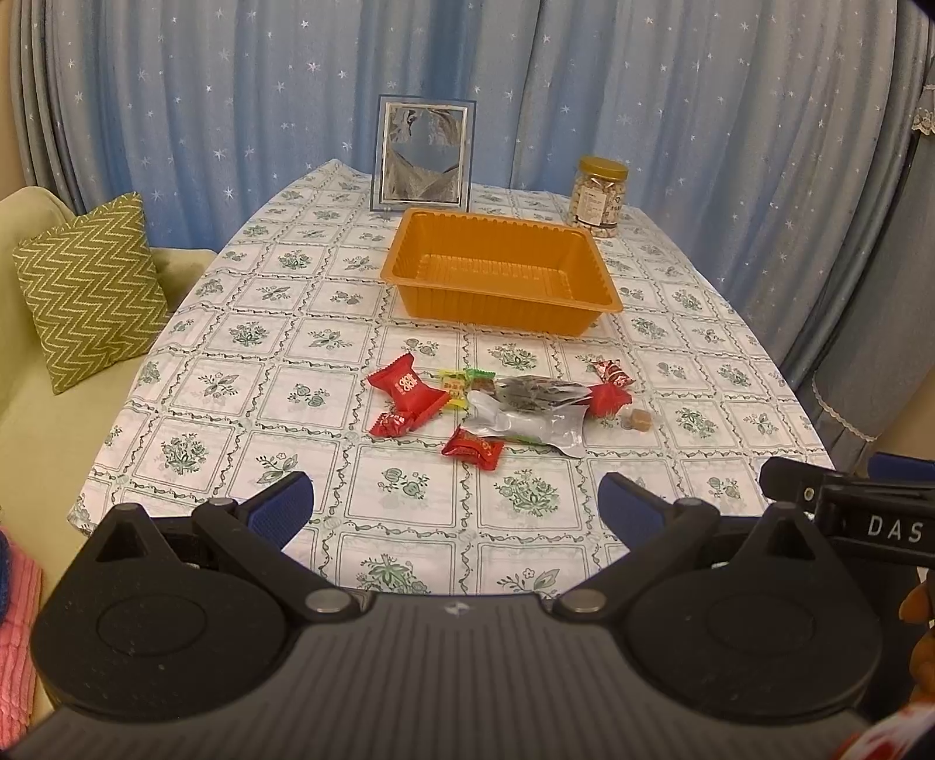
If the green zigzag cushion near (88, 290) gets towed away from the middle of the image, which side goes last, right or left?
right
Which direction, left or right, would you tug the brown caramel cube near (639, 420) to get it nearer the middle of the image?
left
